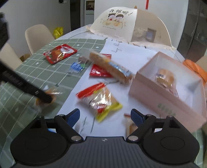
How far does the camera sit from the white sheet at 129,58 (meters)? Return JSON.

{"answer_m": 0.357}

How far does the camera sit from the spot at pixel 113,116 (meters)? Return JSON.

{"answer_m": 0.187}

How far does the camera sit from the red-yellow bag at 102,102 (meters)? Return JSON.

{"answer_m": 0.186}

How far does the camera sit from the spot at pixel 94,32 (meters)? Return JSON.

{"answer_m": 0.590}

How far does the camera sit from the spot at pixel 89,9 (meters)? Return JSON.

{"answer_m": 3.001}

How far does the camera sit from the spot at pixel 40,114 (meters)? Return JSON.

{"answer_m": 0.174}

